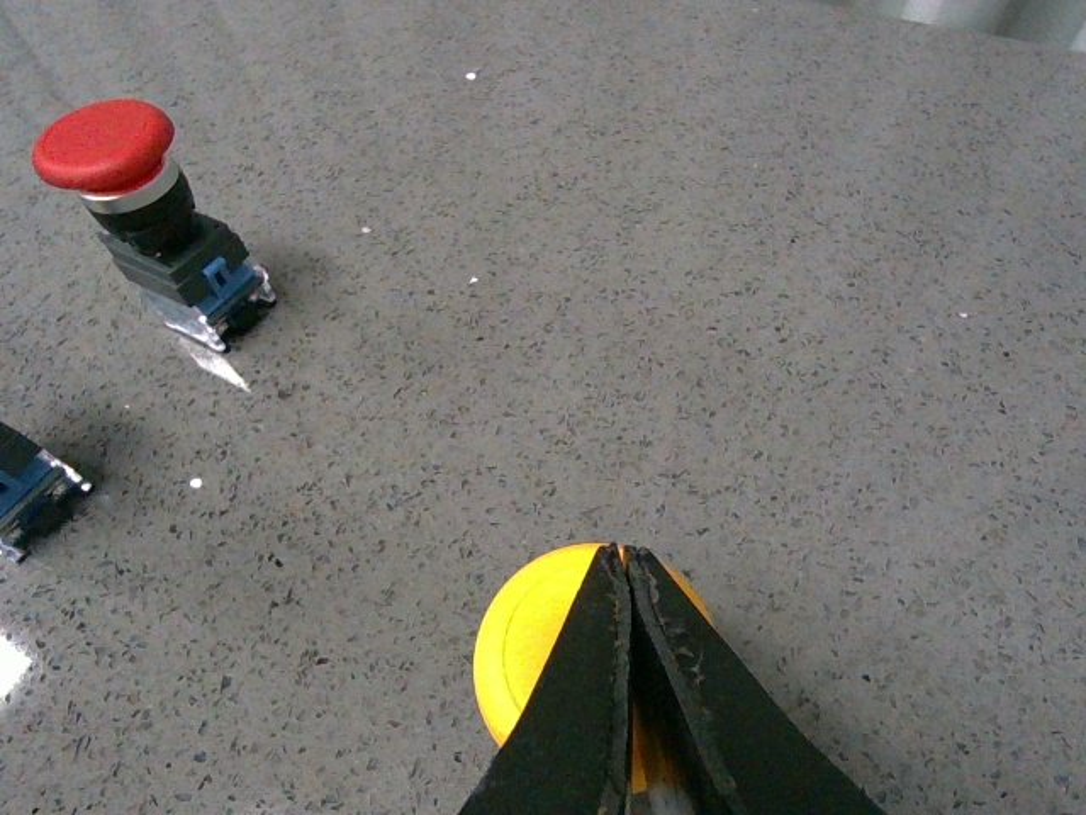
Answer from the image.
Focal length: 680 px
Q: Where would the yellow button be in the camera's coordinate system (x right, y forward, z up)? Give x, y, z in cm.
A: [-0.3, 10.6, -3.1]
